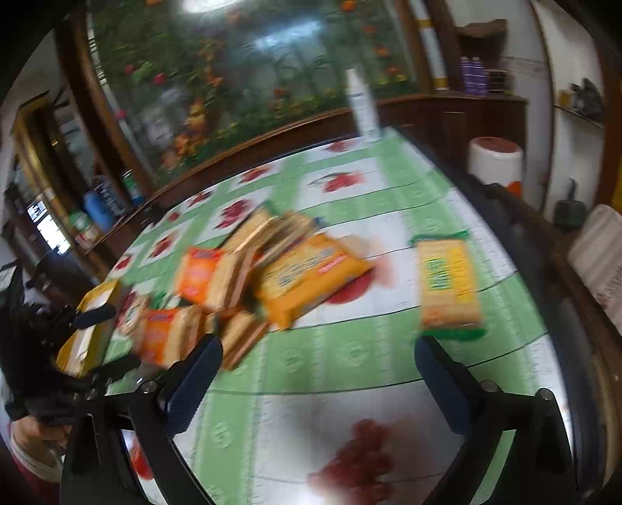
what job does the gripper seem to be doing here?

picking up or sorting snack packs

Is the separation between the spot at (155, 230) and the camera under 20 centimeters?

No

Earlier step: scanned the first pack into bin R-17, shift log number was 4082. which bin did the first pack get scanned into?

R-17

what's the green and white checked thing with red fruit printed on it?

a tablecloth

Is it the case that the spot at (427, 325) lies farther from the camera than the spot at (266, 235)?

No

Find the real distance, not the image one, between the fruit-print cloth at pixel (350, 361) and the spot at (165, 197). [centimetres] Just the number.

158.9

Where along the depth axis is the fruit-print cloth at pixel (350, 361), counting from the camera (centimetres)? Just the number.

16.1

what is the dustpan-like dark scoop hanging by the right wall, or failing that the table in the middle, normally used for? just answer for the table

holding things, eating or working on

